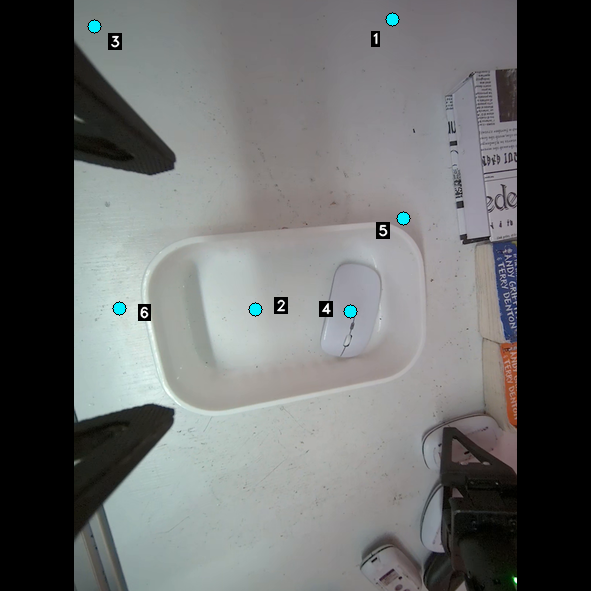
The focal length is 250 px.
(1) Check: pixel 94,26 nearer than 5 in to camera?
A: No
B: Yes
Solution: A: No
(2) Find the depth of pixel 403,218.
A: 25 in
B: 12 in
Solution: B: 12 in
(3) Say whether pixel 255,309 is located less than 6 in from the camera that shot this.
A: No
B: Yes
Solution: A: No
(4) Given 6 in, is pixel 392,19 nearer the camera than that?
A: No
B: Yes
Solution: A: No
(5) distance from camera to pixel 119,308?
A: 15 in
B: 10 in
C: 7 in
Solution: B: 10 in
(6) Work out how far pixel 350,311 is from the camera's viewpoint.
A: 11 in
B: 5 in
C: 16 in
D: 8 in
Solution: A: 11 in
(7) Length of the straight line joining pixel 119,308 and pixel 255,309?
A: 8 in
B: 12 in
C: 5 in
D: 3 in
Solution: C: 5 in
